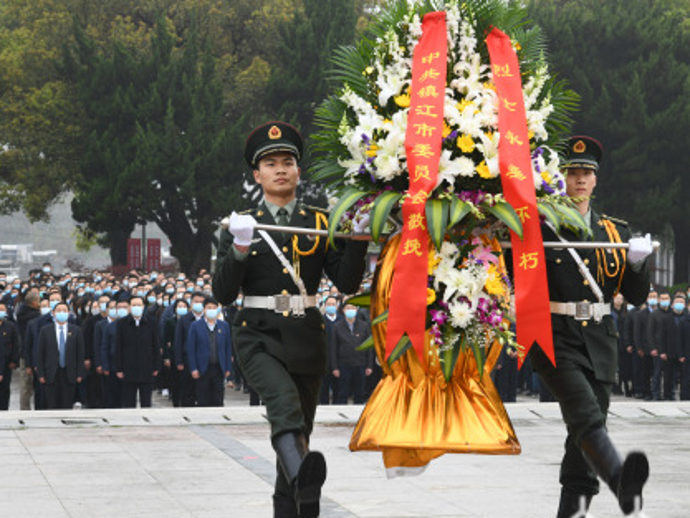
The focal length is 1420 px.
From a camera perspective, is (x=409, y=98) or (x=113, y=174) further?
(x=113, y=174)

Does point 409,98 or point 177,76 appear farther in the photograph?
point 177,76

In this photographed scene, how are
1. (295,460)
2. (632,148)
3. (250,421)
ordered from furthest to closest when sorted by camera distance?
(632,148) > (250,421) > (295,460)

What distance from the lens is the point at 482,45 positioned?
23.2ft

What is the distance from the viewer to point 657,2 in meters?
48.7

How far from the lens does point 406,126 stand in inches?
268

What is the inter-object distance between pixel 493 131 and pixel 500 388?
14829mm

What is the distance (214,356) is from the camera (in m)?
19.2

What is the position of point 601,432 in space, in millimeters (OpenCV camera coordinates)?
(1216, 823, 6678)

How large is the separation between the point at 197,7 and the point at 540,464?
136 feet

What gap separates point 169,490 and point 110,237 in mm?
45898

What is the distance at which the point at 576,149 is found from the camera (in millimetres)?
7393

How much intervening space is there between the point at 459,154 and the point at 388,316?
0.85m

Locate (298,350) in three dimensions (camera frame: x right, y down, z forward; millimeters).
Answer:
(-228, 447, 6950)

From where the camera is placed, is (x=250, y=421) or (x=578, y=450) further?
(x=250, y=421)

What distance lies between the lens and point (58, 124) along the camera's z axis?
49.7 meters

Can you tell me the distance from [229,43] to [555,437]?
1578 inches

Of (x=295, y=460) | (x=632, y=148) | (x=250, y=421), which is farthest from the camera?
(x=632, y=148)

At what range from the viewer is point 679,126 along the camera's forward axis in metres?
43.2

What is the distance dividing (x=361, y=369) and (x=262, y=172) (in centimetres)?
1293

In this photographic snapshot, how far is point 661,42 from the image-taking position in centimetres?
4540

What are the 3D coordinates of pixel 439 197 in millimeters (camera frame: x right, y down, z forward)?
(447, -290, 6716)

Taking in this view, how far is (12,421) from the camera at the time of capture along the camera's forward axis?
14.4m
